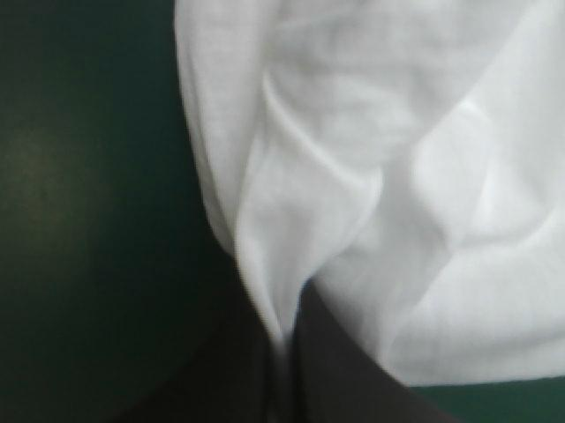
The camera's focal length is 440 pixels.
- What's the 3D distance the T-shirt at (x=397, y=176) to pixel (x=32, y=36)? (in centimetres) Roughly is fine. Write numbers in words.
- Nine centimetres
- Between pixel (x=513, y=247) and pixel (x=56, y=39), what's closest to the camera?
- Pixel (x=56, y=39)
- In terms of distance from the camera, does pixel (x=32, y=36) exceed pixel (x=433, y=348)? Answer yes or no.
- No
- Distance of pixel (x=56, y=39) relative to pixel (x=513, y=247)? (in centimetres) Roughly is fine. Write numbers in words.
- Twelve centimetres
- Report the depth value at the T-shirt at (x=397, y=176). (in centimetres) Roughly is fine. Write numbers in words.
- Eleven centimetres
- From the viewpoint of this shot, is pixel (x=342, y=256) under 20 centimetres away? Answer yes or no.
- Yes
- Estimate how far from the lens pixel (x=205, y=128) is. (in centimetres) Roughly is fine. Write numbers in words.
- Ten centimetres
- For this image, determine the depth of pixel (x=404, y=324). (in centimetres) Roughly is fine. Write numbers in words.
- Twelve centimetres
